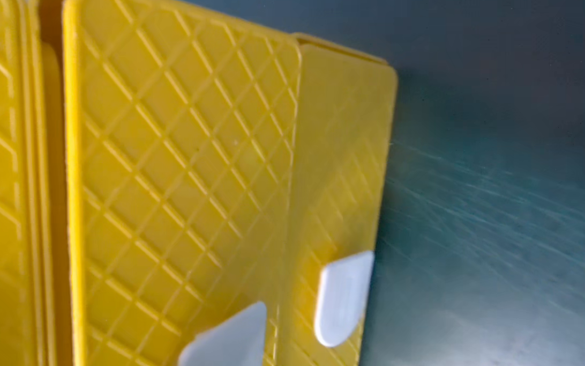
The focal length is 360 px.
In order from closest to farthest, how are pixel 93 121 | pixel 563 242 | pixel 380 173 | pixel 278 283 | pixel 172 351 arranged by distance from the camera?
pixel 93 121
pixel 172 351
pixel 278 283
pixel 563 242
pixel 380 173

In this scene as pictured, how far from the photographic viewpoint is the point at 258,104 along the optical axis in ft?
0.339

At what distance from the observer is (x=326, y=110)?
0.130 metres

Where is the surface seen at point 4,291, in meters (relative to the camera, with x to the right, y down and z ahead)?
(-0.061, 0.021, 0.066)

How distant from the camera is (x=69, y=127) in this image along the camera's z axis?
0.218ft

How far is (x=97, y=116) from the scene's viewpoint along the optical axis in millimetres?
69

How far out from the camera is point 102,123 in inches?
2.76

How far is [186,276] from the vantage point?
91 millimetres

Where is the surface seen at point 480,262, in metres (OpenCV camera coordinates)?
(0.073, 0.030, 0.161)

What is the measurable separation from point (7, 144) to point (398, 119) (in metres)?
0.157

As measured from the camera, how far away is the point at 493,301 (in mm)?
159

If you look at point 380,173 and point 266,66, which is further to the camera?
point 380,173

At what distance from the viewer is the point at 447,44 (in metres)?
0.167

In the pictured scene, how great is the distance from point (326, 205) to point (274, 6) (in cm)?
13.8

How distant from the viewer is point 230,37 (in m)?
0.092

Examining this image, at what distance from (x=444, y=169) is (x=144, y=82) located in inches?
5.25

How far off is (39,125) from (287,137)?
0.069 meters

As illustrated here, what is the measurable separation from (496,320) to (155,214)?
5.57 inches

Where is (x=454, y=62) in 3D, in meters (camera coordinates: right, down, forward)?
(0.063, -0.045, 0.165)

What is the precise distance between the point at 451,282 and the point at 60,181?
156 mm

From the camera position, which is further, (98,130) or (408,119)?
(408,119)

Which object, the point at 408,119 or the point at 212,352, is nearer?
the point at 212,352

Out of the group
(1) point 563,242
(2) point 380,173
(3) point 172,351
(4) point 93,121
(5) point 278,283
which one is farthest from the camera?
(2) point 380,173
